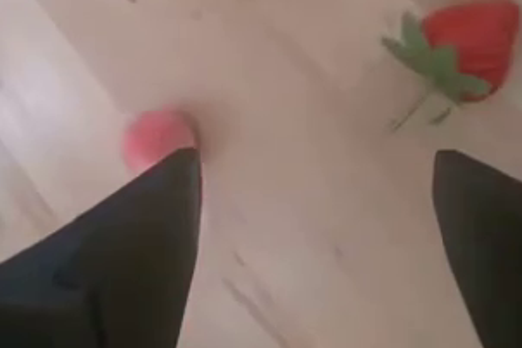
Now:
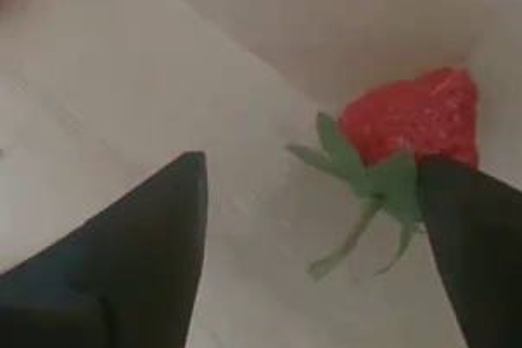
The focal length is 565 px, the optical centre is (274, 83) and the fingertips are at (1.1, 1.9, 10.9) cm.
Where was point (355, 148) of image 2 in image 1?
[427, 42]
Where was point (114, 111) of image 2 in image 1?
out of view
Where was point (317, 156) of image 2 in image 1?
[398, 46]
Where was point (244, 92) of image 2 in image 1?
out of view
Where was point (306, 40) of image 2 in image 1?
out of view
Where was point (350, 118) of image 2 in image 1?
[427, 23]
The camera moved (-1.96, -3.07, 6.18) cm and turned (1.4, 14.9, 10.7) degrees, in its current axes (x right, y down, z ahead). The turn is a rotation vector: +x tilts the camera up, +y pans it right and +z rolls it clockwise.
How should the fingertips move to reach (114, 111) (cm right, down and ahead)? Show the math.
Match in image 1: out of view, so can't triangulate
Depth ~ 14.8 cm
Right of the camera = (x - centre x) * depth / focal length = (114 - 274) * 14.8 / 565 = -4.2 cm
Down from the camera = (y - centre y) * depth / focal length = (111 - 83) * 14.8 / 565 = 0.7 cm
Offset = (right, down, depth) - fingertips = (-4.2, 0.7, 14.8) - (1.1, 1.9, 10.9) = (-5.3, -1.2, 3.9) cm
Between the fingers? no
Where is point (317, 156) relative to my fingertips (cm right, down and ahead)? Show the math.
Match in image 1: (398, 46)
Lens distortion: small
With the camera's turn undone = (398, 46) rotated by (-1.4, -14.9, -10.7) degrees = (242, 52)
Disparity in y = 52 - 156 = -104 px
Pixels from centre = 52 - 83 = -31 px
Depth = (focal length * move down - pixels from centre * move ahead) / disparity = (565 * (-3.07) - (-31) * 6.18) / (-104) = (-1734.55 - (-191.58)) / (-104) = -1542.97 / (-104) = 14.8 cm
Right of the camera = (x - centre x) * depth / focal length = (317 - 274) * 14.8 / 565 = 1.1 cm
Down from the camera = (y - centre y) * depth / focal length = (156 - 83) * 14.8 / 565 = 1.9 cm
Offset = (right, down, depth) - fingertips = (1.1, 1.9, 14.8) - (1.1, 1.9, 10.9) = (0.0, 0.0, 3.9) cm
Between the fingers? no
